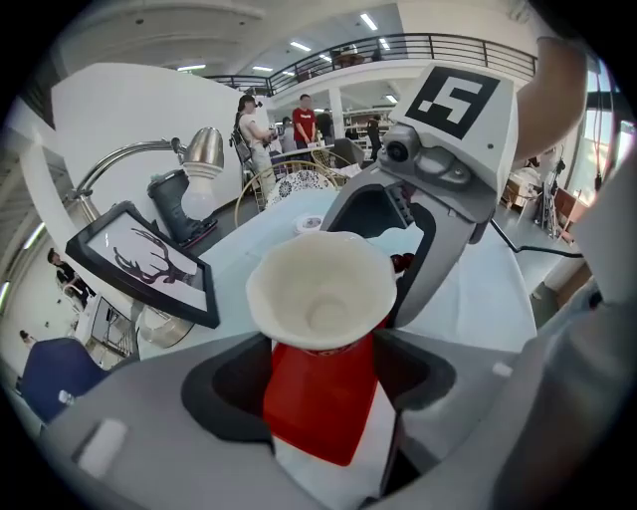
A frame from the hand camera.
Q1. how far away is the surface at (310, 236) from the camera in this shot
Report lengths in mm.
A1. 150 millimetres

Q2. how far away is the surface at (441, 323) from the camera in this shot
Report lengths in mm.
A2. 140 millimetres

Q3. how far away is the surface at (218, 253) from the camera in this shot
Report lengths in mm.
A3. 304 millimetres

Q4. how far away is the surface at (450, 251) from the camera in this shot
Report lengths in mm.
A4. 77 millimetres

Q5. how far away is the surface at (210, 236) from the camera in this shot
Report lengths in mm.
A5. 1897 millimetres

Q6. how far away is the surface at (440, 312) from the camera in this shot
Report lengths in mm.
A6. 150 millimetres

